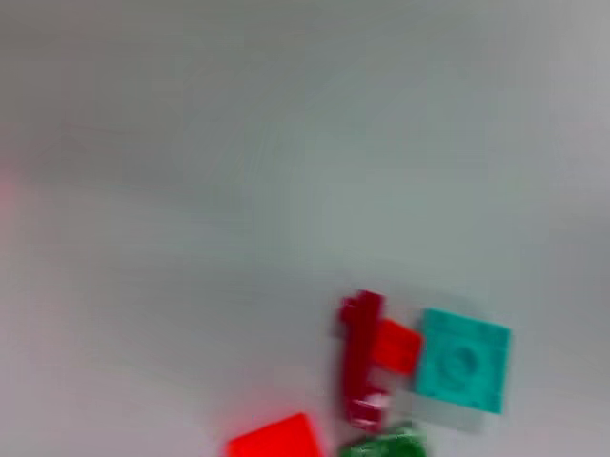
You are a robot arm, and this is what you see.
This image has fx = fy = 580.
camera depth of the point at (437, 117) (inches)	9.4
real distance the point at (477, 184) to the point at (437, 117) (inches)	1.3
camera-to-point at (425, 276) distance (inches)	8.9
